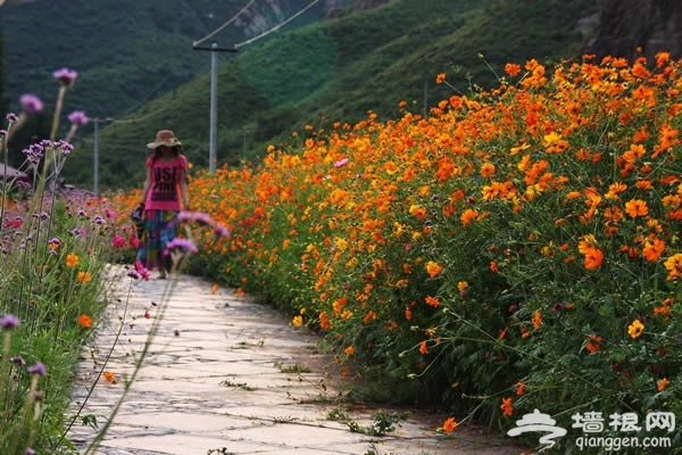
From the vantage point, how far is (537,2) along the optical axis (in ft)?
172

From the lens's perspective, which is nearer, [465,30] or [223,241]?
[223,241]

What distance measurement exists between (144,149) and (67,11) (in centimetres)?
1960

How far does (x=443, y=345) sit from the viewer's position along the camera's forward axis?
5277 millimetres

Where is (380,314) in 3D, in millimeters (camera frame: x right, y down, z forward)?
(206, 456, 5797)

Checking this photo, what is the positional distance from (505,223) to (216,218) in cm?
851

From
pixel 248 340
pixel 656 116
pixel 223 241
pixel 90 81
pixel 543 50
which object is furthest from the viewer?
pixel 90 81

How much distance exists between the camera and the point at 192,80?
7144cm

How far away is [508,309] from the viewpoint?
16.0ft

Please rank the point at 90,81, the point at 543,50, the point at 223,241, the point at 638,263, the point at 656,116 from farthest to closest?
the point at 90,81 > the point at 543,50 > the point at 223,241 > the point at 656,116 > the point at 638,263

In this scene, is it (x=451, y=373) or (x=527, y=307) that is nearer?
(x=527, y=307)

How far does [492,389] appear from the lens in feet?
16.3

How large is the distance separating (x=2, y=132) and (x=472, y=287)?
216cm

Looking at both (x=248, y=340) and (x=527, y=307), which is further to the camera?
(x=248, y=340)

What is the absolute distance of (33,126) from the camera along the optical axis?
54594 mm

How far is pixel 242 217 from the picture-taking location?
12.5 m

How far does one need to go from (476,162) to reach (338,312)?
134cm

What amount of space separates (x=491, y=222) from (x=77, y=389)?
2315 millimetres

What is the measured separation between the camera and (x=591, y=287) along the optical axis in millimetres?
4070

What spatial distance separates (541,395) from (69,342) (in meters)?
2.01

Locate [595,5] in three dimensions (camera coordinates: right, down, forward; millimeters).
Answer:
(12018, -10512, 52250)

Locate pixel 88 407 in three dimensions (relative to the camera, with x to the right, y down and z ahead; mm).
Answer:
(-1192, 849, 5207)

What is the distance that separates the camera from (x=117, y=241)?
6129 mm
